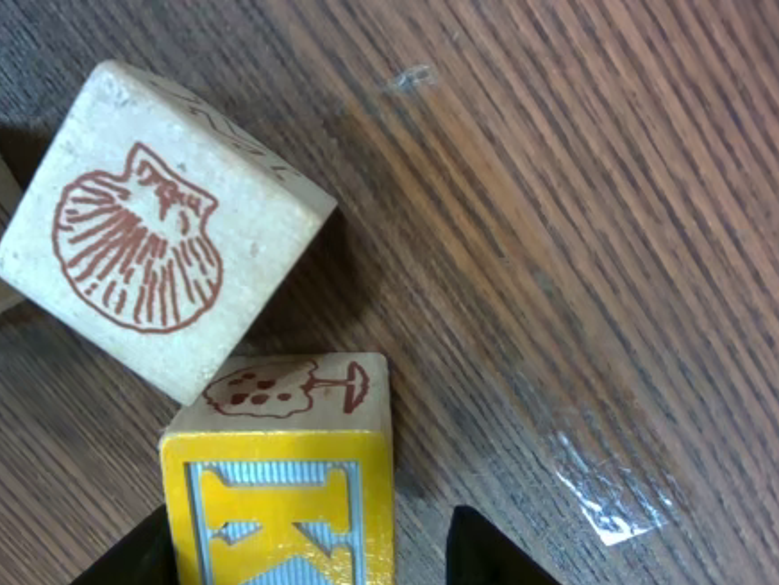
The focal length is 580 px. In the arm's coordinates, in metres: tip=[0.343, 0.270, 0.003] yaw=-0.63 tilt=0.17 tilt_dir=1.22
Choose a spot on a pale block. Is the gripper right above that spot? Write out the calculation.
Pale block: at (170, 217)
Spot straight below the gripper: (316, 533)
Offset right in the picture ~ -0.016 m
Offset up in the picture ~ 0.052 m
Picture right, in the arm's axes = (cos(yaw), sin(yaw)) = (cos(-0.63), sin(-0.63)) = (0.808, -0.589)
Picture up, in the arm's axes = (-sin(yaw), cos(yaw)) = (0.589, 0.808)
Move = offset right * picture right + offset up * picture up = -0.016 * (0.808, -0.589) + 0.052 * (0.589, 0.808) = (0.018, 0.051) m
Target = tip + move = (0.343, 0.270) + (0.018, 0.051) = (0.361, 0.321) m
Length of the move = sqrt(0.018**2 + 0.051**2) = 0.054 m
Lined up (within 0.02 m)? 0.054 >= 0.02, so no
